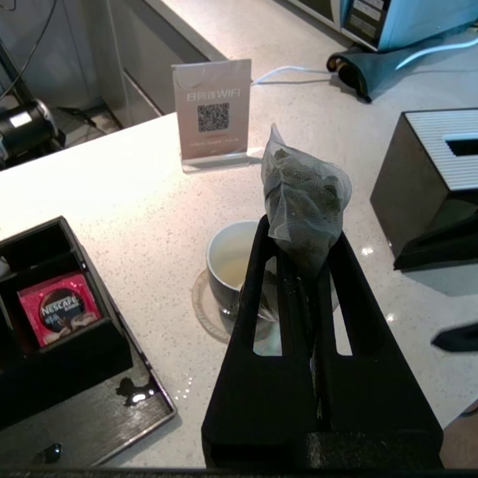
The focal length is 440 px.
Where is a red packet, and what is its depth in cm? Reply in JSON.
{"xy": [58, 301], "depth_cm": 43.6}
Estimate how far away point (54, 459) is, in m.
0.40
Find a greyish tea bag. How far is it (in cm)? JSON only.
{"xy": [211, 83], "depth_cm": 56.6}
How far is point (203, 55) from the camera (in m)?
0.91
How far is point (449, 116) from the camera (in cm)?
50.6
